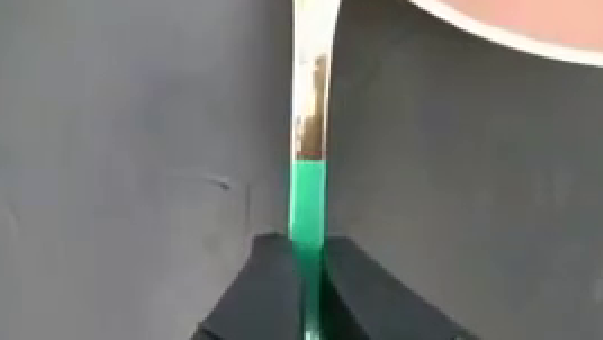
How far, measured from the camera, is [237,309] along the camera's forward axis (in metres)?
0.080

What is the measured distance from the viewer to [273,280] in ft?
0.291

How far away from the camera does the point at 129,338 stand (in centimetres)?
24.2

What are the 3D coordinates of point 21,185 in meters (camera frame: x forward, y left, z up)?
(0.232, 0.092, -0.005)

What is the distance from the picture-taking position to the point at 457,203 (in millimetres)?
232

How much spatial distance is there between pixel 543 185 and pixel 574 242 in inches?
0.82

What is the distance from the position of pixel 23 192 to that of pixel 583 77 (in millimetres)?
179

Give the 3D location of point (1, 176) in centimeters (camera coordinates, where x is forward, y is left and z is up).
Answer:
(23.2, 9.9, -0.2)

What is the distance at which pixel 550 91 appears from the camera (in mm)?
226

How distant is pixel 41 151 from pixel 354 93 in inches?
4.01

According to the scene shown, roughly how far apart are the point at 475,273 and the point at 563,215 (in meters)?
0.032

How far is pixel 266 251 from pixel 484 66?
0.472 ft

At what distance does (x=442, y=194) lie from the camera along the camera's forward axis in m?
0.232

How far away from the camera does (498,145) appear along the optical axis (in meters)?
0.229

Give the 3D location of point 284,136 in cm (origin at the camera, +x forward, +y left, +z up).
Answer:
(22.9, 0.6, 1.1)

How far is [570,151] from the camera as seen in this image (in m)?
0.229

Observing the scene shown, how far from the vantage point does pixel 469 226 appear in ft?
0.767

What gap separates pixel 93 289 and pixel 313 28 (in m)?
0.170
